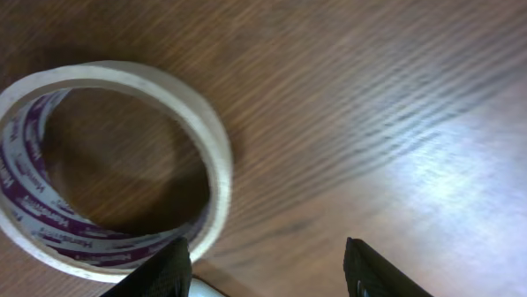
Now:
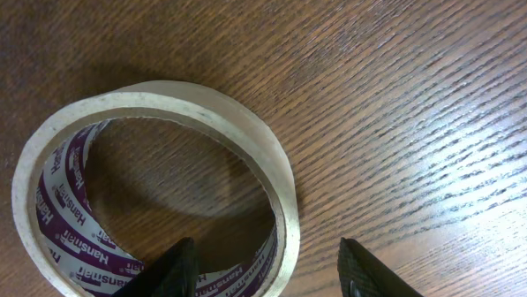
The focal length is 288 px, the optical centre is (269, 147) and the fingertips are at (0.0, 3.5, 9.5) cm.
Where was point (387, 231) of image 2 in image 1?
[312, 185]
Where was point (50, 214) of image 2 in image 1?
[11, 179]
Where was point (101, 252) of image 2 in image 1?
[60, 217]
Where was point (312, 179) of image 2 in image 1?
[244, 143]
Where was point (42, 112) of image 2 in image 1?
out of view
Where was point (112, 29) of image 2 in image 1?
[61, 16]
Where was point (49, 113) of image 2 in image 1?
[4, 87]
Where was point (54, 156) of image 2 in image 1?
[12, 125]
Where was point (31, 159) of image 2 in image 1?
out of view
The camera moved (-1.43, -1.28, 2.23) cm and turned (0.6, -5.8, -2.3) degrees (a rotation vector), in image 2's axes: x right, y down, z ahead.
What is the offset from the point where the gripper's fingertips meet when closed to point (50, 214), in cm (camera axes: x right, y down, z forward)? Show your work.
Same point in image 1: (11, 179)
Lens distortion: small
Corrected for the turn = (11, 179) rotated by (-0.6, 5.8, 2.3) degrees = (58, 170)
Disparity in y = 170 − 214 = -44 px
Pixels from centre = 170 − 147 = 23 px
Depth = (focal length × move down − pixels from centre × move ahead) ÷ disparity = (288 × (-1.28) − 23 × 2.23) ÷ (-44) = (-368.64 − 51.29) ÷ (-44) = -419.93 ÷ (-44) = 9.5 cm
Right of the camera ≈ -7.4 cm
Down from the camera ≈ 2.3 cm
From the fingertips = (right, down, depth) − fingertips = (-7.4, 2.3, 9.5) − (0.0, 3.5, 9.5) = (-7.4, -1.2, 0.0) cm
Would closing now pinch that exact spot? no
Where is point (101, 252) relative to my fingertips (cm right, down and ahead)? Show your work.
Same point in image 1: (60, 217)
Lens distortion: small
Corrected for the turn = (60, 217) rotated by (-0.6, 5.8, 2.3) degrees = (99, 208)
Disparity in y = 208 − 252 = -44 px
Pixels from centre = 208 − 147 = 61 px
Depth = (focal length × move down − pixels from centre × move ahead) ÷ disparity = (288 × (-1.28) − 61 × 2.23) ÷ (-44) = (-368.64 − 136.03) ÷ (-44) = -504.67 ÷ (-44) = 11.5 cm
Right of the camera = (x − centre x) × depth ÷ focal length = (101 − 269) × 11.5 ÷ 288 = -6.7 cm
Down from the camera = (y − centre y) × depth ÷ focal length = (252 − 147) × 11.5 ÷ 288 = 4.2 cm
From the fingertips = (right, down, depth) − fingertips = (-6.7, 4.2, 11.5) − (0.0, 3.5, 9.5) = (-6.7, 0.7, 2.0) cm
Would closing now pinch that exact spot? no
